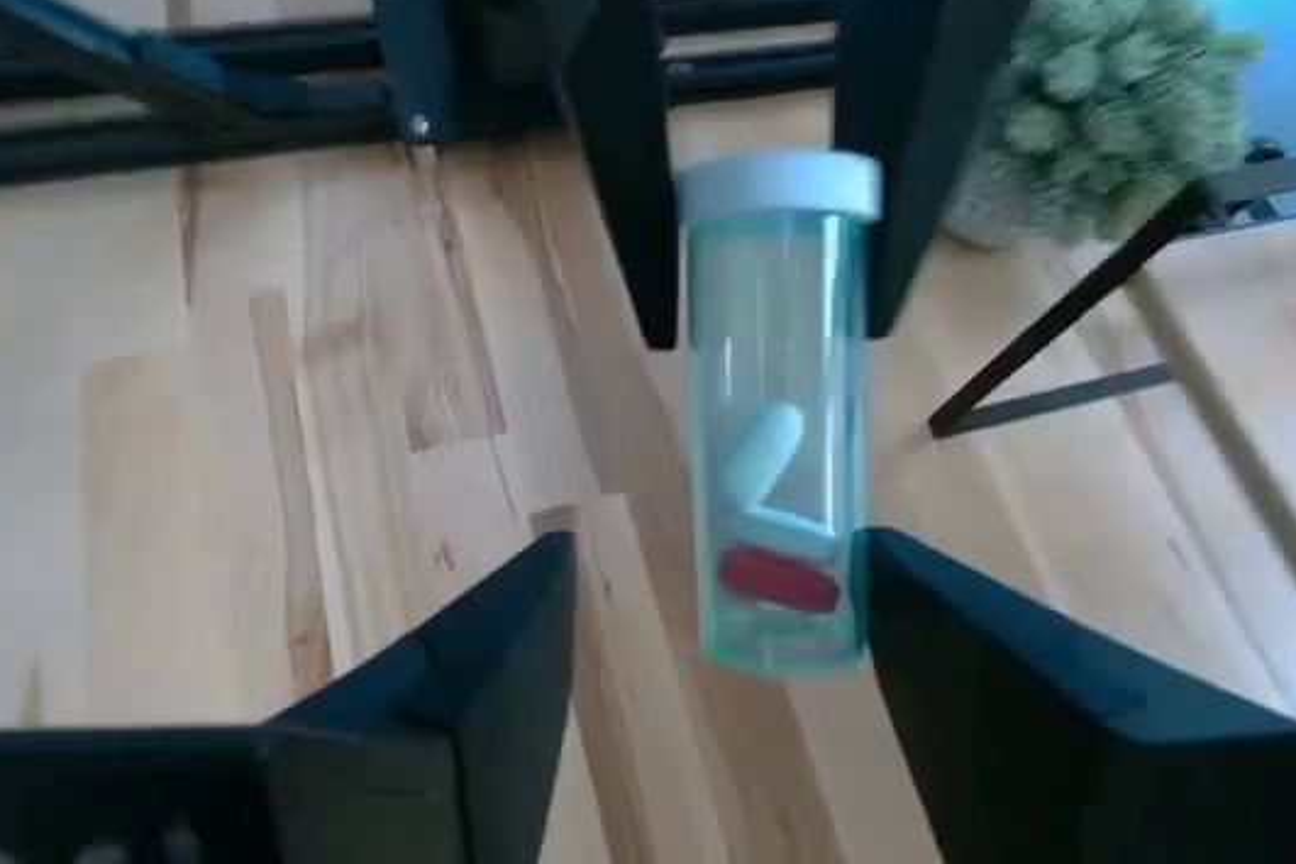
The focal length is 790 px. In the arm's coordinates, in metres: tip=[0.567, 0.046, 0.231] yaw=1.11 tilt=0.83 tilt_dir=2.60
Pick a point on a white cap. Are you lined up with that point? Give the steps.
White cap: at (826, 181)
Going straight down, the gripper lands at: (729, 559)
Gap right in the picture ≈ 0.007 m
Gap up in the picture ≈ 0.037 m
Picture right, in the arm's axes = (cos(yaw), sin(yaw)) = (cos(1.11), sin(1.11)) = (0.445, 0.896)
Picture up, in the arm's axes = (-sin(yaw), cos(yaw)) = (-0.896, 0.445)
Move = gap right × picture right + gap up × picture up = 0.007 × (0.445, 0.896) + 0.037 × (-0.896, 0.445) = (-0.030, 0.023) m
New position = tip + move = (0.567, 0.046) + (-0.030, 0.023) = (0.537, 0.069) m
Length of the move = √((-0.030)² + 0.023²) = 0.038 m
Lined up (within 0.02 m)? 0.038 ≥ 0.02, so no
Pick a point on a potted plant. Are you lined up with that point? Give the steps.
Potted plant: at (1114, 103)
Going straight down, the gripper lands at: (729, 559)
Gap right in the picture ≈ 0.200 m
Gap up in the picture ≈ 0.245 m
Picture right, in the arm's axes = (cos(yaw), sin(yaw)) = (cos(1.11), sin(1.11)) = (0.445, 0.896)
Picture up, in the arm's axes = (-sin(yaw), cos(yaw)) = (-0.896, 0.445)
Move = gap right × picture right + gap up × picture up = 0.200 × (0.445, 0.896) + 0.245 × (-0.896, 0.445) = (-0.131, 0.288) m
New position = tip + move = (0.567, 0.046) + (-0.131, 0.288) = (0.436, 0.334) m
Length of the move = √((-0.131)² + 0.288²) = 0.316 m
Lined up (within 0.02 m)? 0.316 ≥ 0.02, so no
